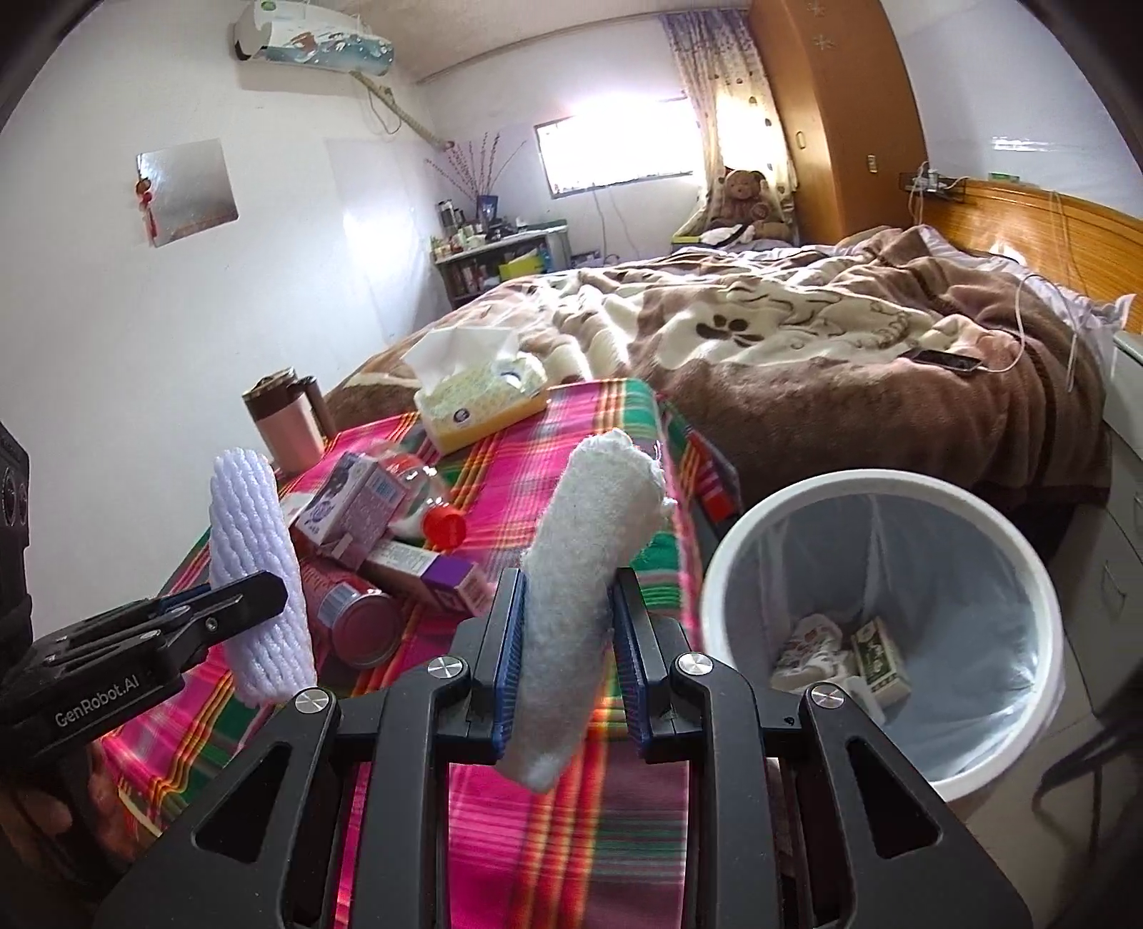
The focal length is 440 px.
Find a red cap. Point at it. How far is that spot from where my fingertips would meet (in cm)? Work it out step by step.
Where the fingertips would meet: pixel (563, 596), depth ≈ 12.9 cm
Red cap: pixel (443, 526), depth ≈ 28.6 cm
Ahead = object depth − fingertip depth = 28.6 − 12.9 = 15.7 cm
Right of the fingertips ≈ -7.9 cm
Down from the fingertips ≈ -0.2 cm
Total distance = √(ahead² + right² + down²) = √(15.7² + (-7.9)² + (-0.2)²) = 17.6 cm
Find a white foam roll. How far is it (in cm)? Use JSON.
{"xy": [594, 572], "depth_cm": 10.8}
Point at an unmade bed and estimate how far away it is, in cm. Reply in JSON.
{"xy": [822, 344], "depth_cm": 61.3}
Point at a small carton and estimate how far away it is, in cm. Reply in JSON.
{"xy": [883, 662], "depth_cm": 23.9}
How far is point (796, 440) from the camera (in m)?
0.495
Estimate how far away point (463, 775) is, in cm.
16.4
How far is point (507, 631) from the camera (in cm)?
9.2
